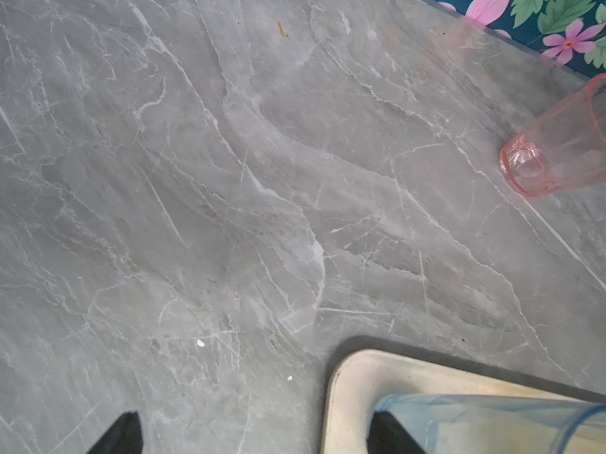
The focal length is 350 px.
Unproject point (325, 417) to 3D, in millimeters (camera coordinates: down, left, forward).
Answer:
(127, -15, 248)

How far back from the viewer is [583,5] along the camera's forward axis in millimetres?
459

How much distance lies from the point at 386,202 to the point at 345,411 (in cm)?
17.0

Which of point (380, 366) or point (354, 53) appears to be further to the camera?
point (354, 53)

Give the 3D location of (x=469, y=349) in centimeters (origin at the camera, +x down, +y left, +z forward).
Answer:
(10.0, -14.1, 31.9)

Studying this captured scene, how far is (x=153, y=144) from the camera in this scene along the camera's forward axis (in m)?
0.261

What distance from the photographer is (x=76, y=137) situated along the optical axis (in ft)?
0.786

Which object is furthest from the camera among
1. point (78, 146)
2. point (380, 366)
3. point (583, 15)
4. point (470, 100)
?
point (583, 15)

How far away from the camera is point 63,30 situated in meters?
0.258

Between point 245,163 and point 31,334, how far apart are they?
18.9 cm

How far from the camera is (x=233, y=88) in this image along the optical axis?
0.989 ft

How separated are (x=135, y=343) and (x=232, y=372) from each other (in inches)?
2.72

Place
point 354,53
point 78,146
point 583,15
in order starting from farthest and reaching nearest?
point 583,15
point 354,53
point 78,146

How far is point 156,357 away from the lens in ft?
0.728

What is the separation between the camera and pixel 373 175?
13.06 inches

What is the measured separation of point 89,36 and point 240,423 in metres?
0.304

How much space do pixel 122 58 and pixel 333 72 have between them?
192mm

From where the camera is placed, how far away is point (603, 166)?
0.323m

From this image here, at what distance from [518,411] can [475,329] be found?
0.541 feet

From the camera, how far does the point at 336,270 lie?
29.1 cm

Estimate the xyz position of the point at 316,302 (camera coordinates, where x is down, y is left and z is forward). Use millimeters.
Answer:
(57, -8, 276)

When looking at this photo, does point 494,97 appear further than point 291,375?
Yes

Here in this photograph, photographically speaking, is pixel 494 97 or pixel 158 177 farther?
pixel 494 97
